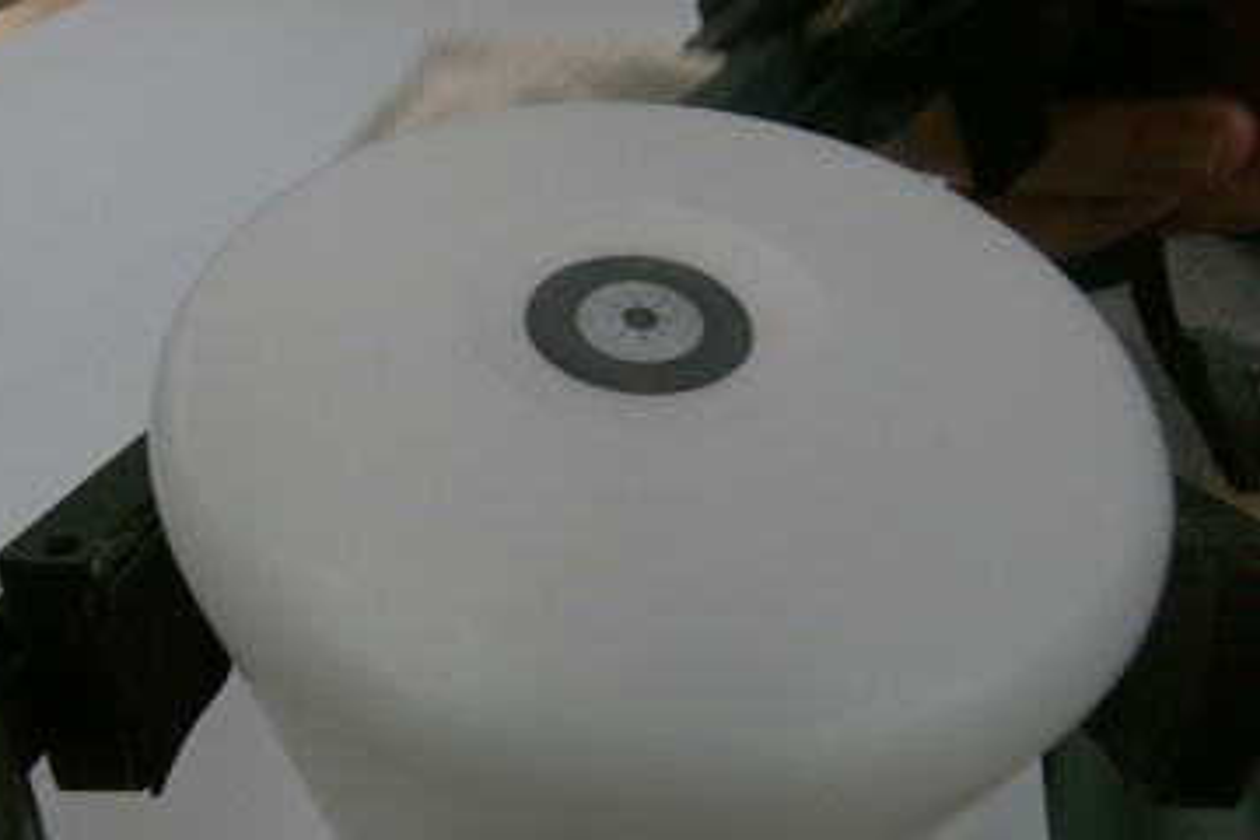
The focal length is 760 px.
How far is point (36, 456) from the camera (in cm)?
21.2
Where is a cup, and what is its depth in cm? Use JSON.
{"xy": [656, 509], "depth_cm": 5.4}
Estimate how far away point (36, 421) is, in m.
0.221
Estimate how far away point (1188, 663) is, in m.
0.067
